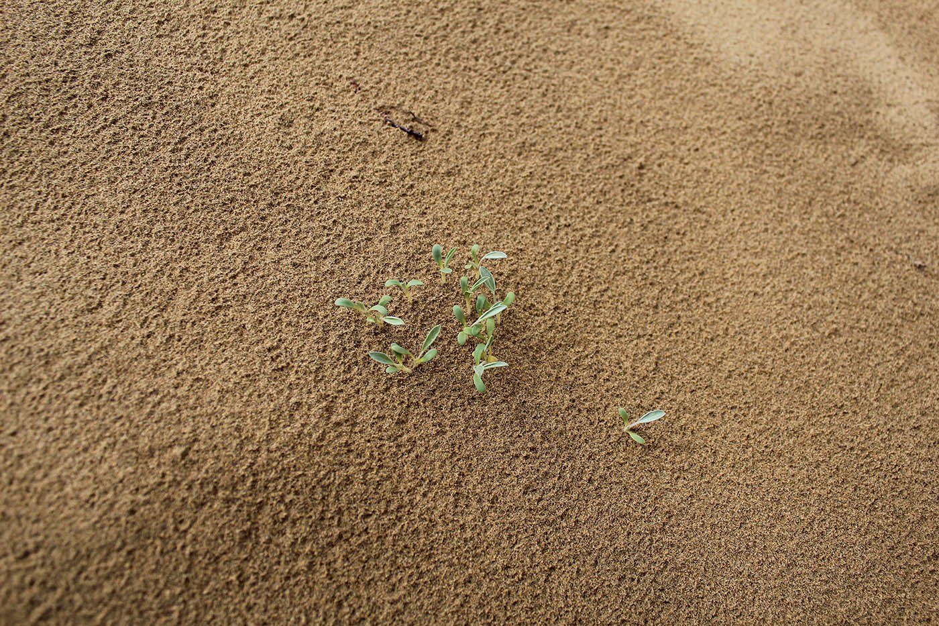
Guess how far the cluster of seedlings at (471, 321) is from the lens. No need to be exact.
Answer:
45 cm
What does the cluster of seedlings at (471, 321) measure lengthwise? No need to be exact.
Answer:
19 cm
